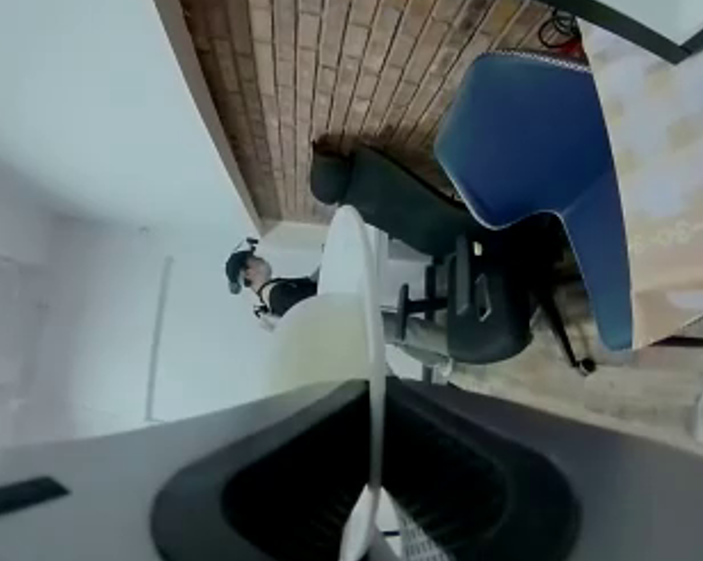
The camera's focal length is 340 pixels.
[request] Which is nearer to us in this shot, point (685, 318) or point (590, 306)?
[reply] For point (685, 318) versus point (590, 306), closer to the camera is point (685, 318).
[request] How much farther away does point (165, 256) sit than point (359, 119)?
[reply] The offset in depth of point (165, 256) relative to point (359, 119) is 141.3 cm.
[request] Estimate the distance from the camera to point (144, 418).
[reply] From where the picture was taken, point (144, 418) is about 237.6 cm away.
